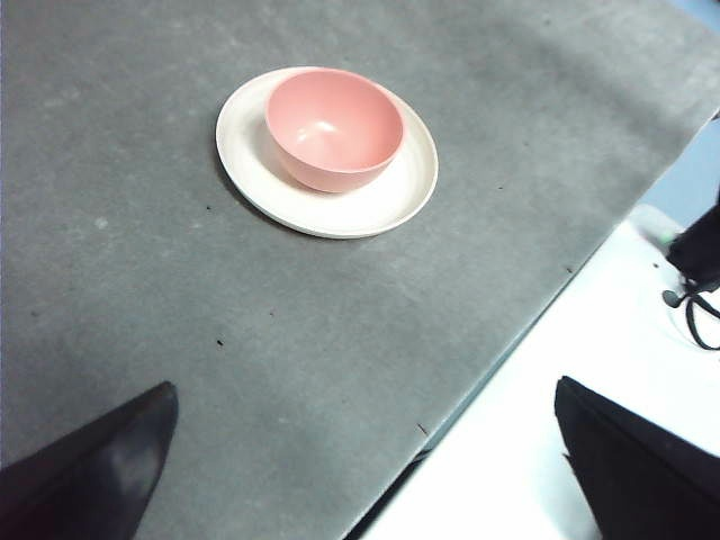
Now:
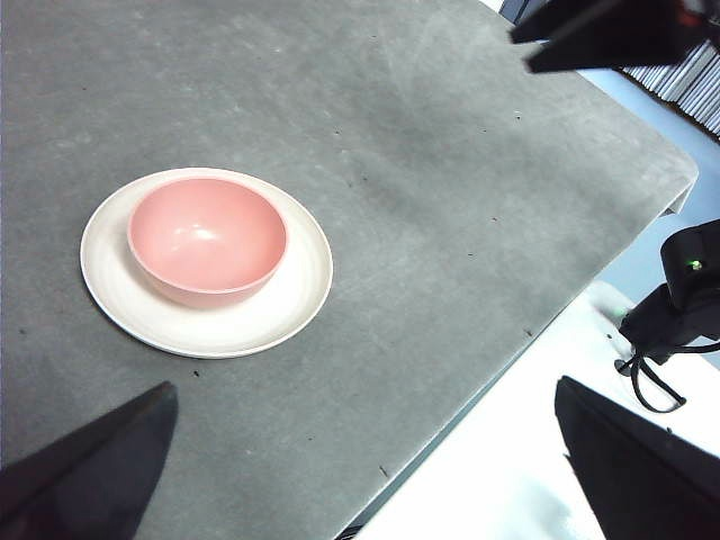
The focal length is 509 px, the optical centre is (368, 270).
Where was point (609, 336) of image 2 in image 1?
[655, 266]
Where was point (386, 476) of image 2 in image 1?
[424, 433]
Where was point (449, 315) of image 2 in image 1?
[481, 257]
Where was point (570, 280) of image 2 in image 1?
[612, 206]
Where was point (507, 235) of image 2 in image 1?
[541, 162]
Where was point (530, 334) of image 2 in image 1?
[570, 271]
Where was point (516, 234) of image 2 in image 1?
[551, 159]
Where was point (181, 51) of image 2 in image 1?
out of view
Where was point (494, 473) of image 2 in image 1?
[537, 421]
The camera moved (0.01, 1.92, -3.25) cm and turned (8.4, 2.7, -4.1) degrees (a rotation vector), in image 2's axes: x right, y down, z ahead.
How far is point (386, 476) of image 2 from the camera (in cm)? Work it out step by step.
Match in image 1: (424, 433)
Lens distortion: small
With the camera's turn undone = (424, 433) rotated by (-8.4, -2.7, 4.1) degrees = (387, 522)
Parallax in y = 522 − 476 = 46 px
Pixels from centre = 522 − 270 = 252 px
Depth = (focal length × move down − pixels from centre × move ahead) / parallax = (509 × 1.92 − 252 × (-3.25)) / 46 = (977.28 − (-819)) / 46 = 1796.28 / 46 = 39.0 cm
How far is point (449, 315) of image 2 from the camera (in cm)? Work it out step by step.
Match in image 1: (481, 257)
Lens distortion: small
With the camera's turn undone = (481, 257) rotated by (-8.4, -2.7, 4.1) degrees = (455, 339)
Parallax in y = 339 − 315 = 24 px
Pixels from centre = 339 − 270 = 69 px
Depth = (focal length × move down − pixels from centre × move ahead) / parallax = (509 × 1.92 − 69 × (-3.25)) / 24 = (977.28 − (-224.25)) / 24 = 1201.53 / 24 = 50.1 cm
